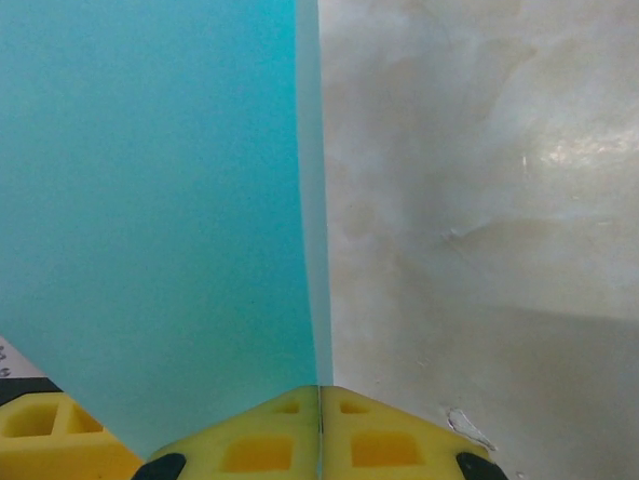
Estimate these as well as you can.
Need depth of point (363,335) from the camera. Give it in mm. Answer in a sentence.
=> The image puts point (363,335) at a depth of 117 mm.
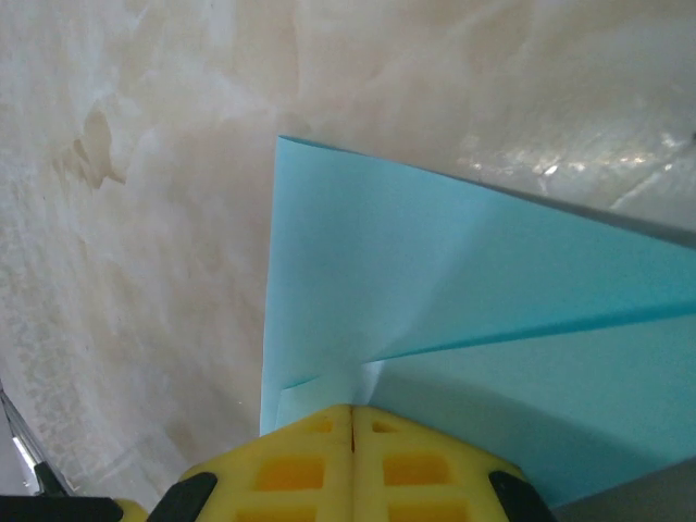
Need depth of point (210,24) from the camera. Give it in mm. Answer in a sentence.
=> The image puts point (210,24) at a depth of 95 mm.
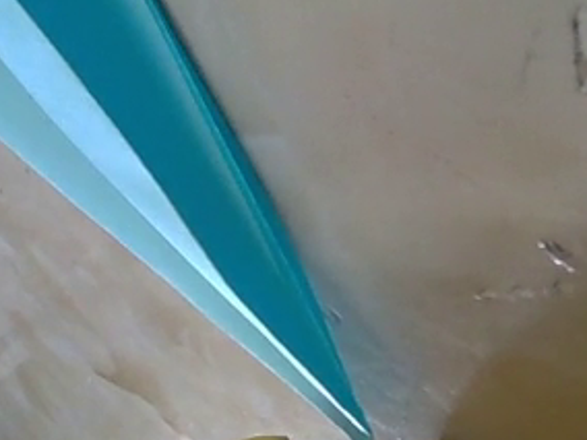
Need depth of point (271,36) from the camera. Give it in mm. Answer in a sentence.
=> The image puts point (271,36) at a depth of 75 mm.
